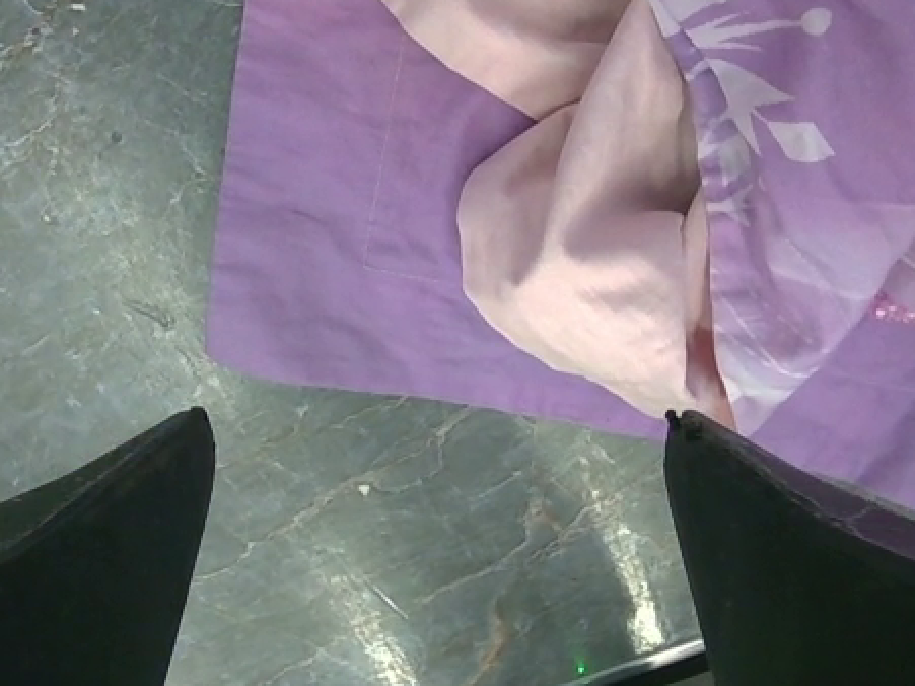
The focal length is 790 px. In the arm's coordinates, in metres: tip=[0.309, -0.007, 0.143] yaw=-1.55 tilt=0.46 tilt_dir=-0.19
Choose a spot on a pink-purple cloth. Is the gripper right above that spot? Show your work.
Pink-purple cloth: pixel (358, 139)
Going straight down, the gripper lands at: (398, 233)
Error right in the image ≈ -0.012 m
Error up in the image ≈ 0.032 m
Image right, in the arm's axes = (cos(yaw), sin(yaw)) = (cos(-1.55), sin(-1.55)) = (0.021, -1.000)
Image up, in the arm's axes = (-sin(yaw), cos(yaw)) = (1.000, 0.021)
Move = error right * image right + error up * image up = -0.012 * (0.021, -1.000) + 0.032 * (1.000, 0.021) = (0.032, 0.013) m
Goal = tip + move = (0.309, -0.007) + (0.032, 0.013) = (0.341, 0.006) m
Distance to move = sqrt(0.032^2 + 0.013^2) = 0.035 m
Lined up (within 0.02 m)? 0.035 >= 0.02, so no
